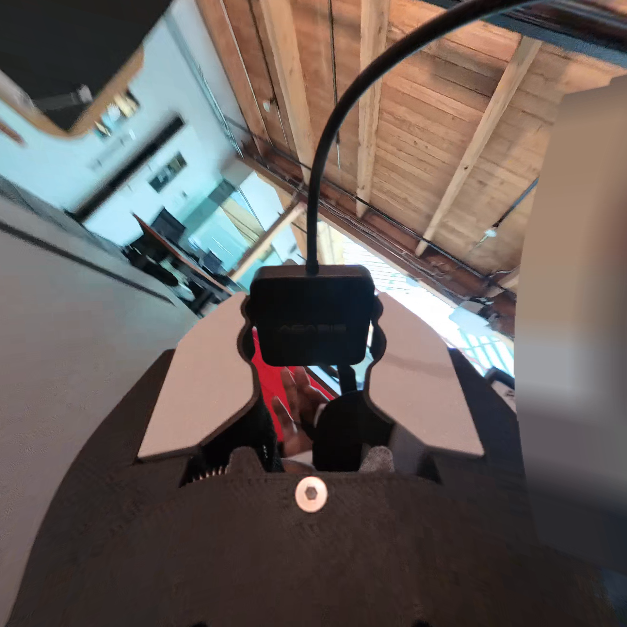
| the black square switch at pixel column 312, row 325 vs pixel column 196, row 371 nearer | Pixel column 196, row 371 |
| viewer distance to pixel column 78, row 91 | 393 mm |
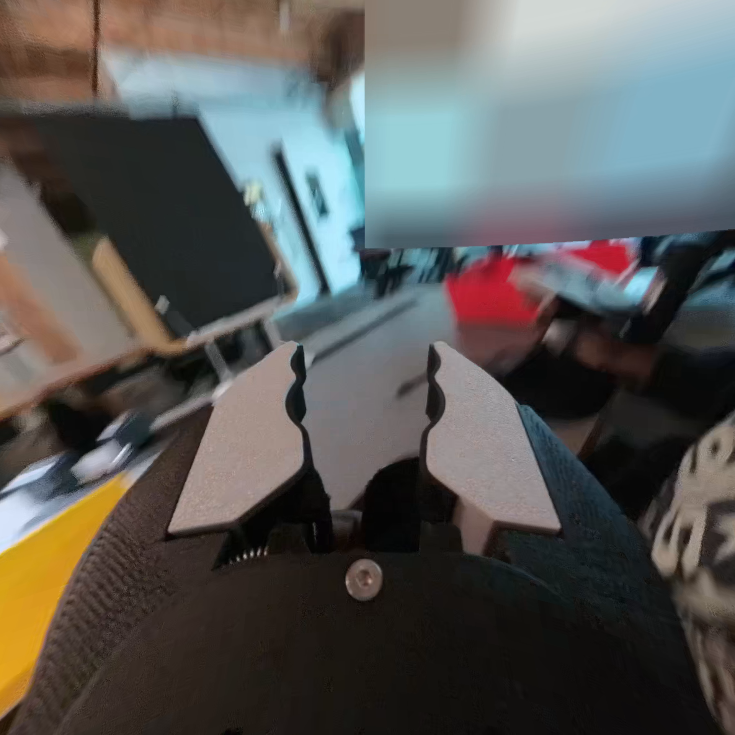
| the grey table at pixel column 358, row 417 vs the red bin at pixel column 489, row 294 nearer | The grey table |
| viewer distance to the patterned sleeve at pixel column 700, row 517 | 182 mm |
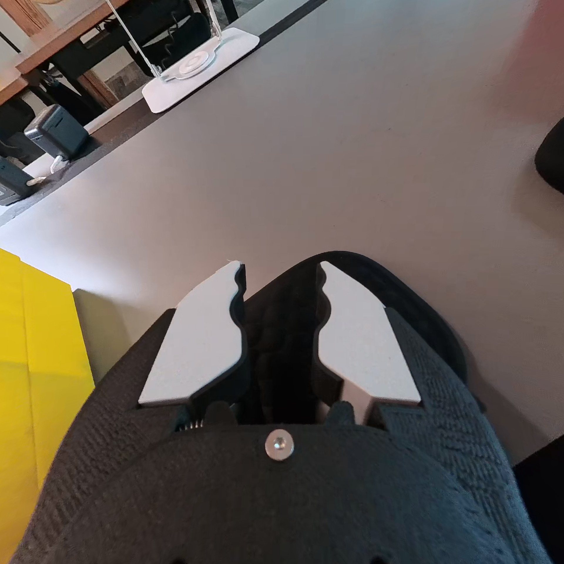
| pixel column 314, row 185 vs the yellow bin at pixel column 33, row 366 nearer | The yellow bin at pixel column 33, row 366 |
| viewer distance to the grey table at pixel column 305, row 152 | 249 mm |
